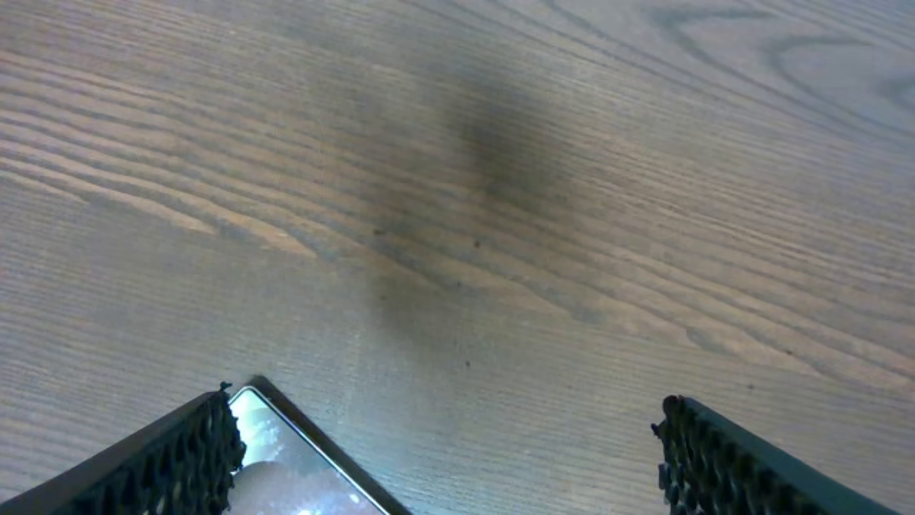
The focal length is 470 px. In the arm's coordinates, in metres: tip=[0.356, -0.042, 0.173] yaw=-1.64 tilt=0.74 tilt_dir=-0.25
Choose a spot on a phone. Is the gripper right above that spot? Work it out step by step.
Phone: pixel (300, 478)
Going straight down, the gripper lands at: (408, 398)
Gap right in the picture ≈ -0.056 m
Gap up in the picture ≈ -0.042 m
Picture right, in the arm's axes = (cos(yaw), sin(yaw)) = (cos(-1.64), sin(-1.64)) = (-0.069, -0.998)
Picture up, in the arm's axes = (-sin(yaw), cos(yaw)) = (0.998, -0.069)
Move = gap right × picture right + gap up × picture up = -0.056 × (-0.069, -0.998) + (-0.042) × (0.998, -0.069) = (-0.038, 0.059) m
Goal = tip + move = (0.356, -0.042) + (-0.038, 0.059) = (0.318, 0.017) m
Distance to move = √((-0.038)² + 0.059²) = 0.070 m
Lined up (within 0.02 m)? 0.070 ≥ 0.02, so no
